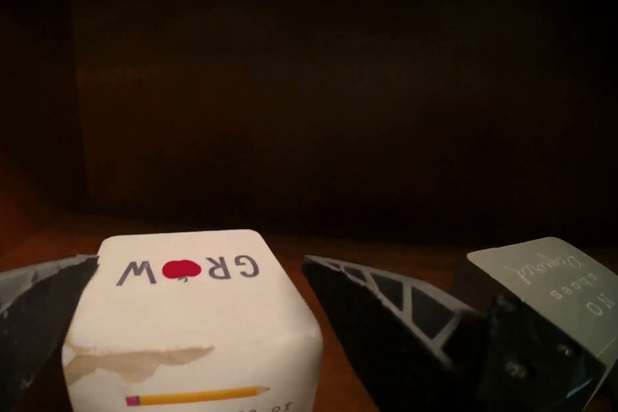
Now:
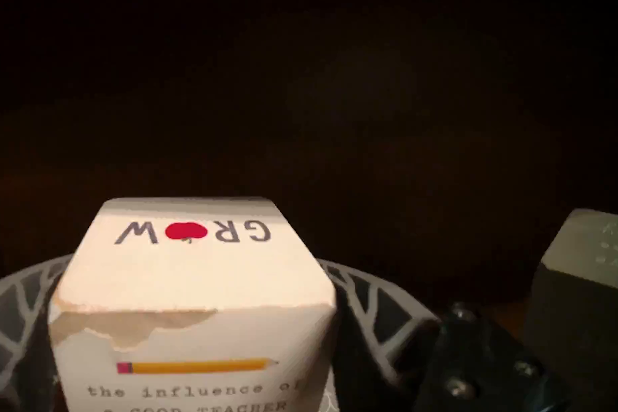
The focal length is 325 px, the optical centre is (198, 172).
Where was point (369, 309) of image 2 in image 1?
on the gripper
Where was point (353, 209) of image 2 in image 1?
[487, 140]
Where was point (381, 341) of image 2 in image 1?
on the gripper
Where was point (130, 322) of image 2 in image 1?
moved
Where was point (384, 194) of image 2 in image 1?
[515, 129]
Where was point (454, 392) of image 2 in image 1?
on the gripper
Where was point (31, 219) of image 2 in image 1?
[131, 117]
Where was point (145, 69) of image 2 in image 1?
out of view
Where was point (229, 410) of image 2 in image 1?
moved
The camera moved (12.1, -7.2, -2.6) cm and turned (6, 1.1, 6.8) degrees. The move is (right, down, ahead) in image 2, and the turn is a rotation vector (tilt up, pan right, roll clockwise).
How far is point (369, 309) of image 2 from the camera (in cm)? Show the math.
Match in image 1: it moves with the camera, so can't triangulate
Depth ≈ 7.5 cm
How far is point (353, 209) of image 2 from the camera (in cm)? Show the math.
Match in image 1: (487, 140)
Lens distortion: too large to triangulate
Depth ≈ 31.7 cm
